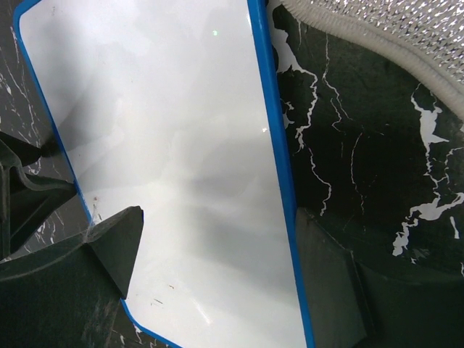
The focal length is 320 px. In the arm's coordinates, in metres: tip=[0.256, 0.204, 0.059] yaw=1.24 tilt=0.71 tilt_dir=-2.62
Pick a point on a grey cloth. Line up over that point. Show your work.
Grey cloth: pixel (463, 43)
Where the gripper would land: (255, 183)
Gap right in the image ≈ 0.080 m
Gap up in the image ≈ 0.076 m
Image right, in the arm's axes = (cos(yaw), sin(yaw)) = (cos(1.24), sin(1.24)) = (0.325, 0.946)
Image up, in the arm's axes = (-sin(yaw), cos(yaw)) = (-0.946, 0.325)
Move = gap right × image right + gap up × image up = 0.080 × (0.325, 0.946) + 0.076 × (-0.946, 0.325) = (-0.046, 0.100) m
Target = tip + move = (0.256, 0.204) + (-0.046, 0.100) = (0.210, 0.304) m
Length of the move = √((-0.046)² + 0.100²) = 0.110 m
Lined up before moving (within 0.02 m)? 0.110 ≥ 0.02, so no
